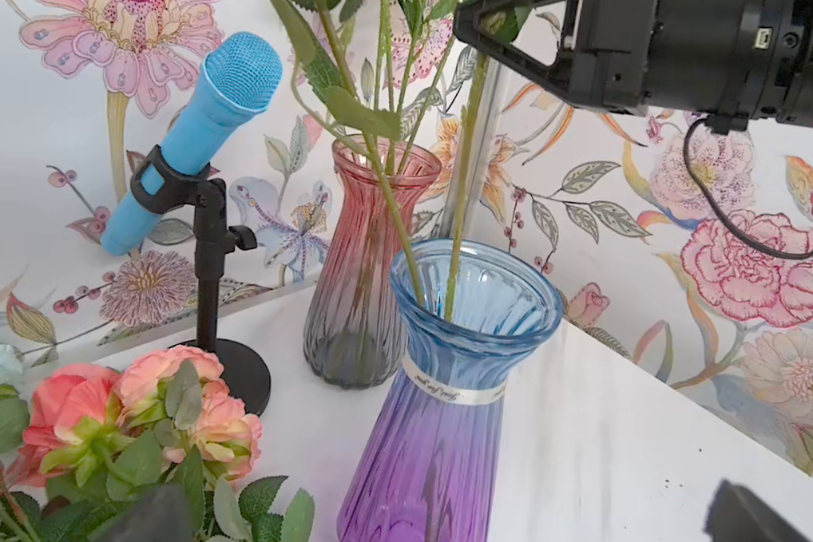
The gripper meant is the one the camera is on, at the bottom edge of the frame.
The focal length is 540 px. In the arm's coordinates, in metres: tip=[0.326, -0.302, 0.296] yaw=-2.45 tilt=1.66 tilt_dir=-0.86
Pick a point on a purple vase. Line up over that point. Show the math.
Purple vase: pixel (413, 521)
Spot straight below the gripper: below the picture
Offset right in the picture ~ 0.020 m
Offset up in the picture ~ 0.169 m
Picture right, in the arm's axes = (cos(yaw), sin(yaw)) = (cos(-2.45), sin(-2.45)) = (-0.770, -0.638)
Picture up, in the arm's axes = (-sin(yaw), cos(yaw)) = (0.638, -0.770)
Move = offset right * picture right + offset up * picture up = 0.020 * (-0.770, -0.638) + 0.169 * (0.638, -0.770) = (0.092, -0.143) m
Goal = tip + move = (0.326, -0.302) + (0.092, -0.143) = (0.418, -0.445) m
Length of the move = sqrt(0.092**2 + (-0.143)**2) = 0.170 m
Lined up to begin with (within 0.02 m)? 0.170 >= 0.02, so no
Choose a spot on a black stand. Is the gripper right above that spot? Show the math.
Black stand: pixel (189, 189)
Spot straight below the gripper: below the picture
Offset right in the picture ~ -0.182 m
Offset up in the picture ~ 0.314 m
Picture right, in the arm's axes = (cos(yaw), sin(yaw)) = (cos(-2.45), sin(-2.45)) = (-0.770, -0.638)
Picture up, in the arm's axes = (-sin(yaw), cos(yaw)) = (0.638, -0.770)
Move = offset right * picture right + offset up * picture up = -0.182 * (-0.770, -0.638) + 0.314 * (0.638, -0.770) = (0.340, -0.126) m
Goal = tip + move = (0.326, -0.302) + (0.340, -0.126) = (0.666, -0.428) m
Length of the move = sqrt(0.340**2 + (-0.126)**2) = 0.363 m
Lined up (within 0.02 m)? 0.363 >= 0.02, so no
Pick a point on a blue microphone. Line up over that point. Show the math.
Blue microphone: pixel (243, 69)
Spot straight below the gripper: below the picture
Offset right in the picture ~ -0.140 m
Offset up in the picture ~ 0.289 m
Picture right, in the arm's axes = (cos(yaw), sin(yaw)) = (cos(-2.45), sin(-2.45)) = (-0.770, -0.638)
Picture up, in the arm's axes = (-sin(yaw), cos(yaw)) = (0.638, -0.770)
Move = offset right * picture right + offset up * picture up = -0.140 * (-0.770, -0.638) + 0.289 * (0.638, -0.770) = (0.292, -0.133) m
Goal = tip + move = (0.326, -0.302) + (0.292, -0.133) = (0.618, -0.435) m
Length of the move = sqrt(0.292**2 + (-0.133)**2) = 0.321 m
Lined up to begin with (within 0.02 m)? 0.321 >= 0.02, so no
